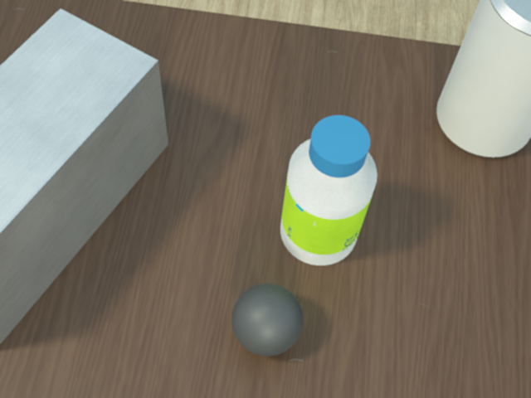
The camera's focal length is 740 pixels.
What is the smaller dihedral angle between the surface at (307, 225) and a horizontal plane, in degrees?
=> Roughly 90°
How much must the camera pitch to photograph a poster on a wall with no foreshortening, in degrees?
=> Roughly 60°
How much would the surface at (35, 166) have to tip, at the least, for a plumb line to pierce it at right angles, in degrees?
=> Roughly 0°
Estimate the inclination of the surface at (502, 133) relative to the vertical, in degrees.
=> Roughly 0°
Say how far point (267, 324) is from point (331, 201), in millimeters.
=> Roughly 73 mm
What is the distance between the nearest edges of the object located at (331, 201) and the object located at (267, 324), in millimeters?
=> Roughly 31 mm
